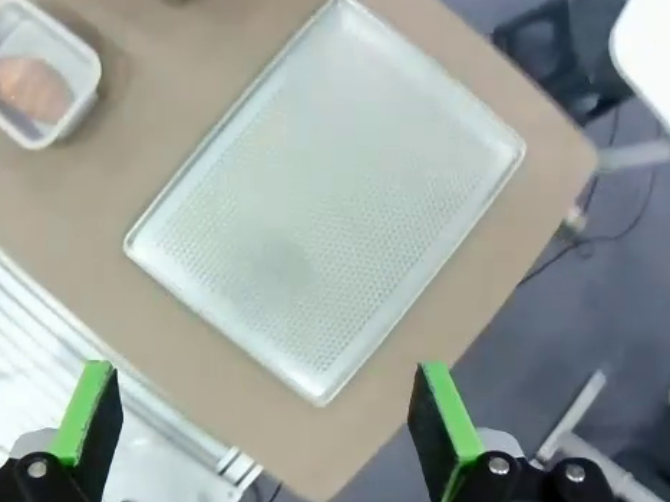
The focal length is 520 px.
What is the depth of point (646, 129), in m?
1.450
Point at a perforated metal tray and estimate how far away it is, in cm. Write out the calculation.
Location: (329, 195)
Opposite edges: (220, 330), (436, 63)
Apparent size = √((436 - 220)² + (330 - 63)²) = 343 px
Actual size ≈ 41.0 cm
Distance from the camera = focal length × actual size / apparent size = 520 × 41.0 / 343 = 62.2 cm
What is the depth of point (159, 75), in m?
0.602
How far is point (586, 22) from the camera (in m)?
1.043
